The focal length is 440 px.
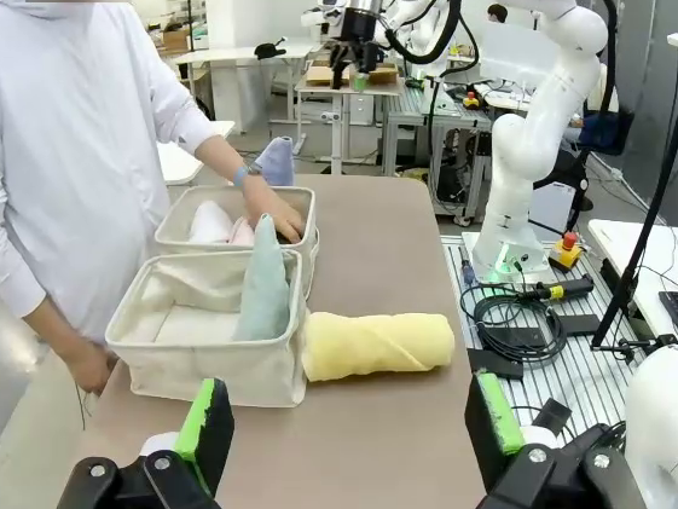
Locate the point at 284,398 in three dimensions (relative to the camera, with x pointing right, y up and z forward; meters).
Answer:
(-0.079, -0.207, 0.604)

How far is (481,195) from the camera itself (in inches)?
106.04

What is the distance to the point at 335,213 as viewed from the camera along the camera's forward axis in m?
1.078

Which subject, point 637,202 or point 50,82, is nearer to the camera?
point 50,82

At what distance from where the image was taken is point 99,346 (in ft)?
2.553

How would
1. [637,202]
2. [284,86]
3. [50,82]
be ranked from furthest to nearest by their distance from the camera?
[284,86] → [637,202] → [50,82]

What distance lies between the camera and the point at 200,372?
57.4 cm

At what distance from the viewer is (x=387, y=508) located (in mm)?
487

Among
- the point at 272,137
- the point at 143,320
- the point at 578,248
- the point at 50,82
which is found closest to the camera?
the point at 50,82

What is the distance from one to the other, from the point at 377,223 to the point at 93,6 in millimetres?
775

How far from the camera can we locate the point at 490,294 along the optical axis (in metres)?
1.056

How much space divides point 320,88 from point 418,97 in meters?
0.753

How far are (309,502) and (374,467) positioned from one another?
3.90 inches

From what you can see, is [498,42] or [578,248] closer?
[578,248]

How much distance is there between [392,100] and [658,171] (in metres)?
2.515

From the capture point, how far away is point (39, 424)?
1443 millimetres

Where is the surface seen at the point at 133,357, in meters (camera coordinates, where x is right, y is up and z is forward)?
(-0.292, -0.144, 0.562)

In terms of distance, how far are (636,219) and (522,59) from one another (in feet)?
5.829

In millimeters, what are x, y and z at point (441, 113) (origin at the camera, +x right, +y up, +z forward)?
(587, 814, 2380)

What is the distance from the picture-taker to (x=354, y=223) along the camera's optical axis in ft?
3.422

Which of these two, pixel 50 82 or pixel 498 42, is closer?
pixel 50 82

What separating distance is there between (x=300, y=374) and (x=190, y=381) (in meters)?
0.166

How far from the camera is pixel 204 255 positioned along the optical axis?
719 millimetres
